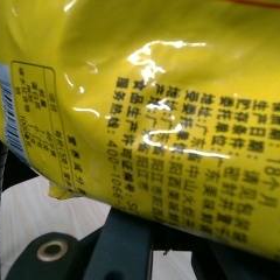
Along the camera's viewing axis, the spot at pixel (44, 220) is 282 millimetres out.
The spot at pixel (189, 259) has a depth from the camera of 213 millimetres.
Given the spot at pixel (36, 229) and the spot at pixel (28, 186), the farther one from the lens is the spot at pixel (28, 186).
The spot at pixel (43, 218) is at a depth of 285 millimetres.
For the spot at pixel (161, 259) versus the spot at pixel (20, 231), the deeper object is the spot at pixel (20, 231).
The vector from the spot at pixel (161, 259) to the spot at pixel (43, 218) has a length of 146 millimetres.
